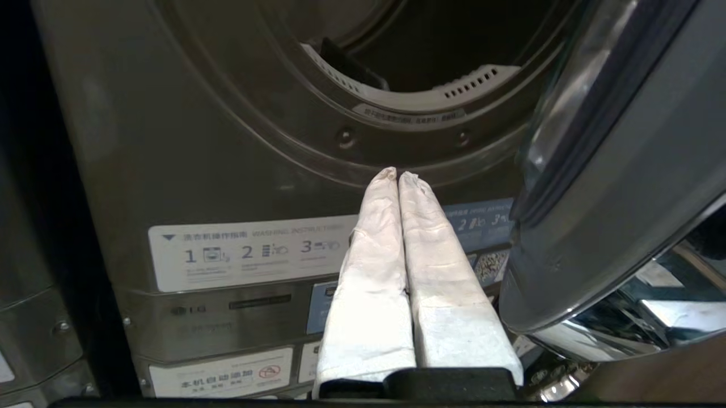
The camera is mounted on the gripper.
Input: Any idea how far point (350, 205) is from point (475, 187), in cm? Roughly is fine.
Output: 19 centimeters
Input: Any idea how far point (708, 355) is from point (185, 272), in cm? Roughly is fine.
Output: 196 centimeters
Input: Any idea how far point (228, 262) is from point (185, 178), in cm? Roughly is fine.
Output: 12 centimeters
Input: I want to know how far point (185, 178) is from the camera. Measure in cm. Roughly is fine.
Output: 35 centimeters
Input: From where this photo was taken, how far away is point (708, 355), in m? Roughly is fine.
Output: 1.48 meters
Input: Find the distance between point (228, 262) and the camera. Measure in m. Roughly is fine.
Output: 0.42 meters
